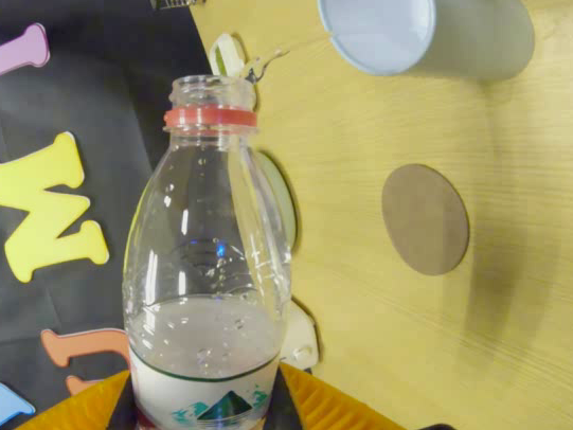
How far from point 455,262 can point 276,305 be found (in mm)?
176

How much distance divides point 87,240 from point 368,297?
59.9 centimetres

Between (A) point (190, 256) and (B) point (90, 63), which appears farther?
(B) point (90, 63)

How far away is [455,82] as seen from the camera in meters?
0.187

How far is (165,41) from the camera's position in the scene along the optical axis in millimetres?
666

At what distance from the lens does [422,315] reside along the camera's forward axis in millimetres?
272

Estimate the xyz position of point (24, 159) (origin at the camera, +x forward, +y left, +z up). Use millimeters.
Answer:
(600, 565, 155)

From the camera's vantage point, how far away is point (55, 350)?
64.5 centimetres

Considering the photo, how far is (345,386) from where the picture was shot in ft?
1.386

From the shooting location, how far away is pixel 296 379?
11.9cm

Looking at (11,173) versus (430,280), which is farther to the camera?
(11,173)

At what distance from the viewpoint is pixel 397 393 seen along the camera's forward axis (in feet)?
1.035

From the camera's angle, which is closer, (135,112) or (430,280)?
(430,280)

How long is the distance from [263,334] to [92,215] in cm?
68.3

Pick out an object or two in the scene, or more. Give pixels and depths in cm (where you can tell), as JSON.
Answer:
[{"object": "table", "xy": [570, 283]}, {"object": "bottle", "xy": [204, 283], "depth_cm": 9.3}]

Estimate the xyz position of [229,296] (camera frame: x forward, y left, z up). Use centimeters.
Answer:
(9.5, 1.6, -2.6)

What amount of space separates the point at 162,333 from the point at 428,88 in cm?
23.0

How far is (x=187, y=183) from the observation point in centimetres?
9.4
